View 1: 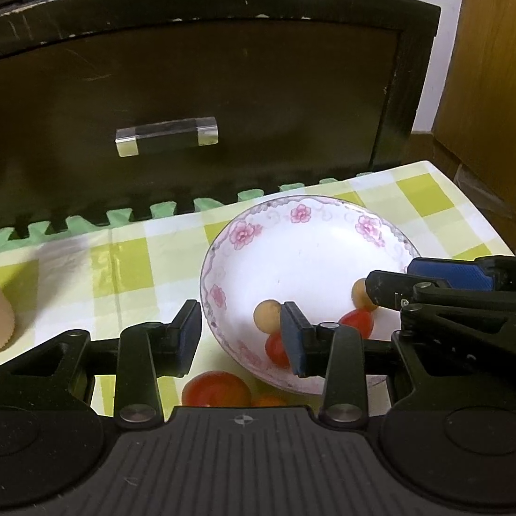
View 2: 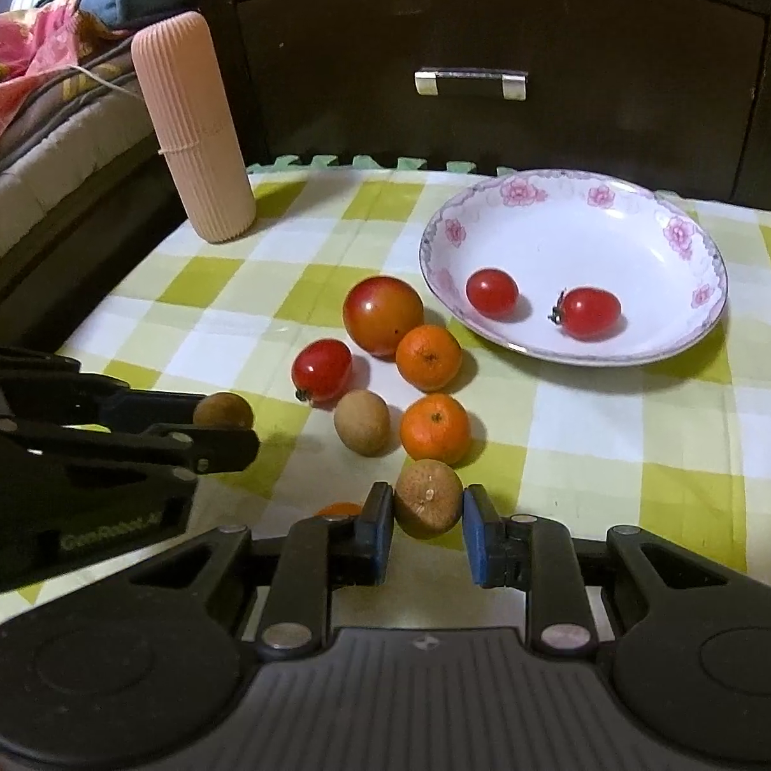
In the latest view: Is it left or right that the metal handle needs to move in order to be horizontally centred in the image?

left

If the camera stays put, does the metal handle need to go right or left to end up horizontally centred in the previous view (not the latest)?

right

